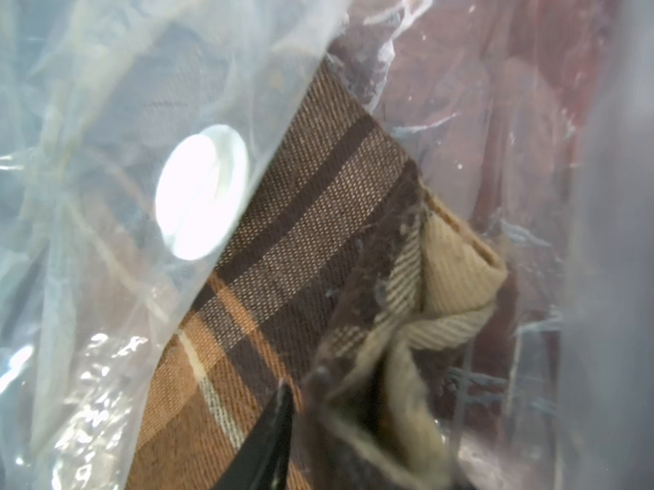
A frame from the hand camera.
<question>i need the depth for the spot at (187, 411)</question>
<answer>~12.5 cm</answer>
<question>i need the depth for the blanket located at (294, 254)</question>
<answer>~11.0 cm</answer>
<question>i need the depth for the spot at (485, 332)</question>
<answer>~11.4 cm</answer>
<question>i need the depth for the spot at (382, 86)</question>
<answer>~14.5 cm</answer>
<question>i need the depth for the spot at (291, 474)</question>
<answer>~10.4 cm</answer>
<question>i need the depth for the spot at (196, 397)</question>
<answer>~12.3 cm</answer>
